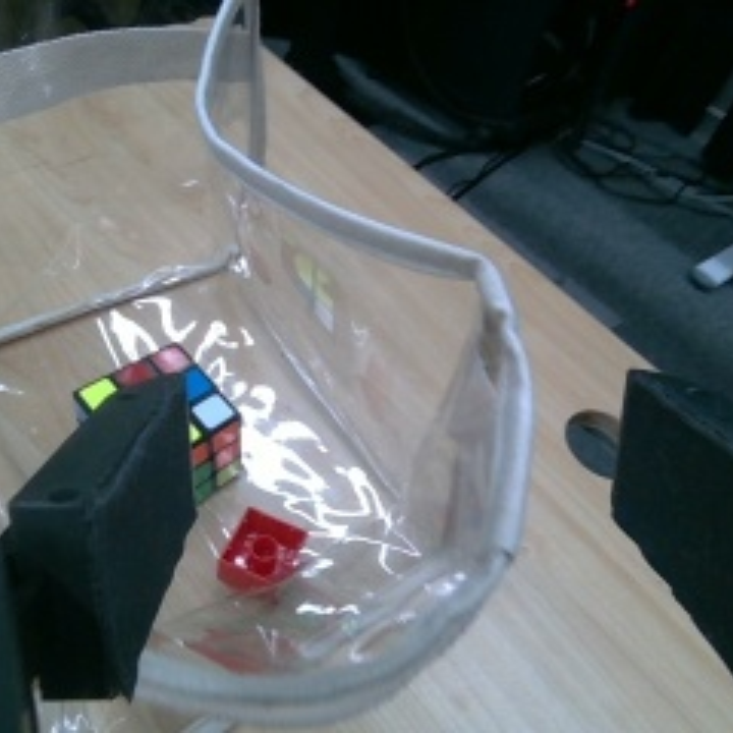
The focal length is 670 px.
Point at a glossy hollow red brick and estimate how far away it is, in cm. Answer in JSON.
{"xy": [261, 557], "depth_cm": 31.2}
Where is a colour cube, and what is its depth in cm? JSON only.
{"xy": [215, 419], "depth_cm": 30.0}
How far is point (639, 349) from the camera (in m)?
1.440
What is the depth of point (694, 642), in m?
0.337
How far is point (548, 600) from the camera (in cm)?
33.7
